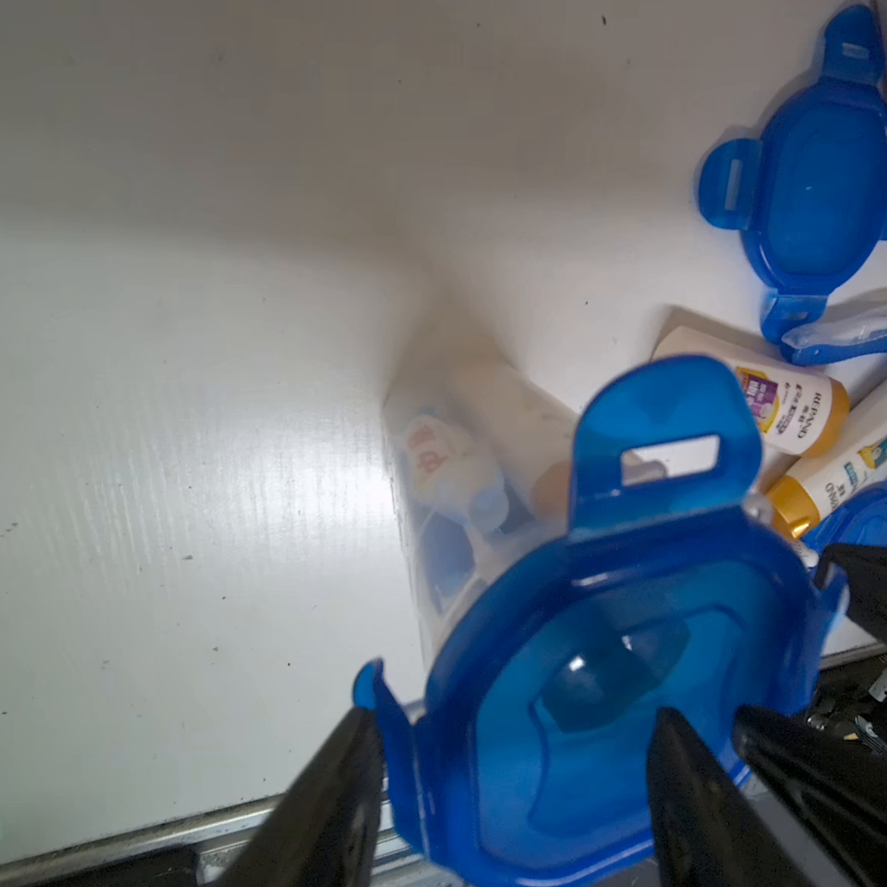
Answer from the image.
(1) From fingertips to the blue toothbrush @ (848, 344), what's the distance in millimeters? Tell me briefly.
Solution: roughly 257 millimetres
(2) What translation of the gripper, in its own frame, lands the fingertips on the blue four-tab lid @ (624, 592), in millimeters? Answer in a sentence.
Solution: Measured from the fingertips in the tool frame, the blue four-tab lid @ (624, 592) lies 20 millimetres to the right, 24 millimetres up and 9 millimetres forward.
